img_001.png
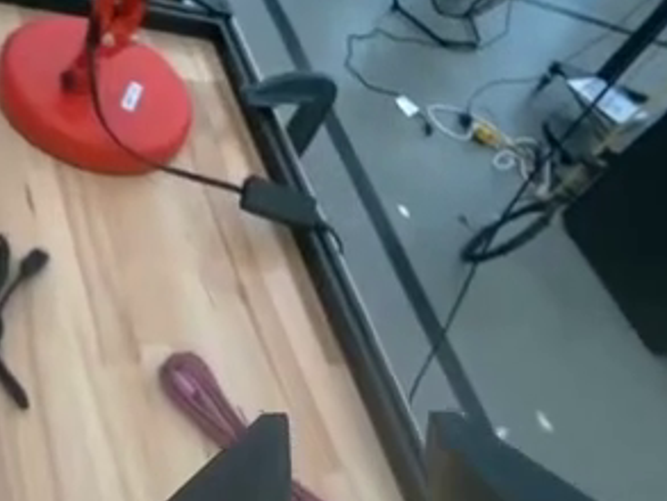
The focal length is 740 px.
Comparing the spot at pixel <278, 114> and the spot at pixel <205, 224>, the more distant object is the spot at pixel <278, 114>.
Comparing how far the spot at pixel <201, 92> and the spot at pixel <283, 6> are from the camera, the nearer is the spot at pixel <201, 92>.
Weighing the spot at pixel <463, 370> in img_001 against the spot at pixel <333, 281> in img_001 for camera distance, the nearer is the spot at pixel <333, 281> in img_001.
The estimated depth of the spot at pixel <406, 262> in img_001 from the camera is 209.3 centimeters.
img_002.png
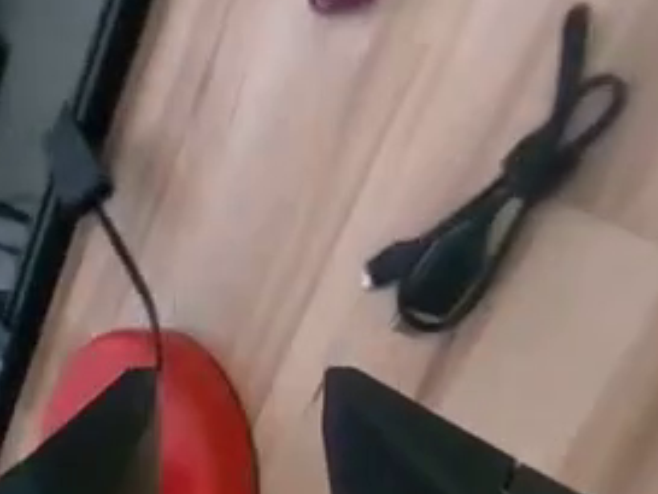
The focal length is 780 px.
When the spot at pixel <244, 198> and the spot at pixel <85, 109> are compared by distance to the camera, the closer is the spot at pixel <244, 198>.
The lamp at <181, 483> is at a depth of 32.6 centimeters.
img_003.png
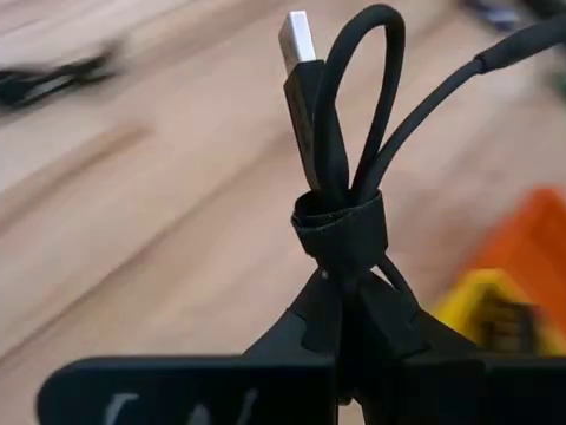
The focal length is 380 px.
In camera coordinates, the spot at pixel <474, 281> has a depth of 27.0 centimeters.
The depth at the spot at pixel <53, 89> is 31.3 centimeters.
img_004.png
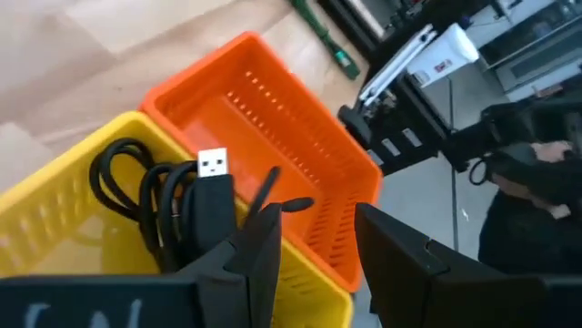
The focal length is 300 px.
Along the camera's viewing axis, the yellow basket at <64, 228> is 14.0 centimeters out.
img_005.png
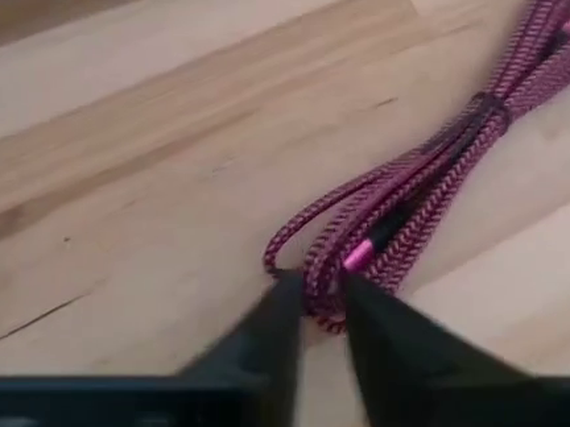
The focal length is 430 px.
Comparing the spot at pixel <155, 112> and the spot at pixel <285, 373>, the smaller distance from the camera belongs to the spot at pixel <285, 373>.
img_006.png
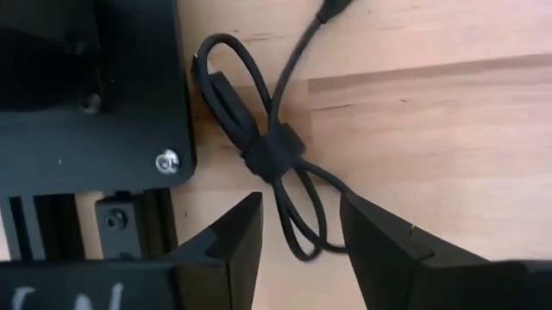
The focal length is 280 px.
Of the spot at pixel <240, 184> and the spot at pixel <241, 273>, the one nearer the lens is the spot at pixel <241, 273>.
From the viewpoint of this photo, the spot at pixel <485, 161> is 12.1 centimeters away.
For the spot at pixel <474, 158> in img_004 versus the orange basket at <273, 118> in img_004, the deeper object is the spot at pixel <474, 158> in img_004.
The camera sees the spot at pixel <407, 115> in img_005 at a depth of 12.9 centimeters.
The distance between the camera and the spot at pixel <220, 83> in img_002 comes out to 37.5 centimeters.
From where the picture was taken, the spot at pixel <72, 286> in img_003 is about 27.3 centimeters away.
